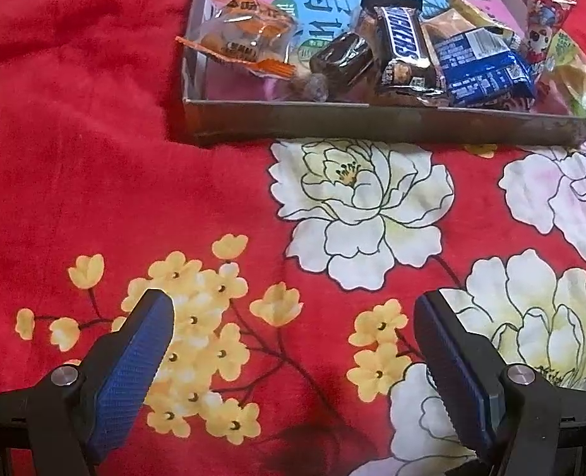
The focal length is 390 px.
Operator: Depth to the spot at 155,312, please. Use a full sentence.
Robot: In this image, the depth of the spot at 155,312 is roughly 10.8 cm.
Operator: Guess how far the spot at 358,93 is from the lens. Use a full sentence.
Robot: In camera coordinates, the spot at 358,93 has a depth of 19.7 cm.
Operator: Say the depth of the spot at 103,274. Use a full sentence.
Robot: Relative to the camera, the spot at 103,274 sits at a depth of 17.1 cm.
